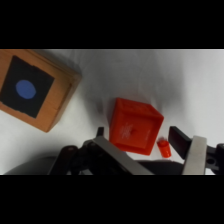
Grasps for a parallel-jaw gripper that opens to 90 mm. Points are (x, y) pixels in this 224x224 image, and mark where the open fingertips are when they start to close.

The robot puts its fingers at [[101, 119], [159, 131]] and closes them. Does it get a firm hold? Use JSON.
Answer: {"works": true}

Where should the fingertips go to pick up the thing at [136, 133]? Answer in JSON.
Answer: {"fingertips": [[99, 118], [164, 125]]}

